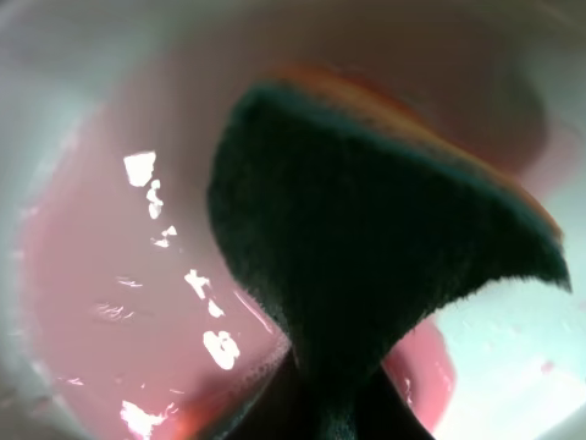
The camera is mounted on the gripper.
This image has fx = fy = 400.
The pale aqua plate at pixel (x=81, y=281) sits 0.102 meters from the camera.
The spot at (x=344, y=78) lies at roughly 0.076 meters from the camera.
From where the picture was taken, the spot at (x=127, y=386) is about 0.117 meters away.
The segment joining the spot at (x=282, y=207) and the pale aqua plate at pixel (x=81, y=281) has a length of 0.056 meters.
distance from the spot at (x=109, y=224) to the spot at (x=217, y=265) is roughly 0.026 meters
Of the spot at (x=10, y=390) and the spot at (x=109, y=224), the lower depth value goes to the spot at (x=109, y=224).
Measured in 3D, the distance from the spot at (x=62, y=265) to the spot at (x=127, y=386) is 0.041 meters.
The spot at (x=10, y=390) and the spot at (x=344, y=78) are 0.120 meters apart.
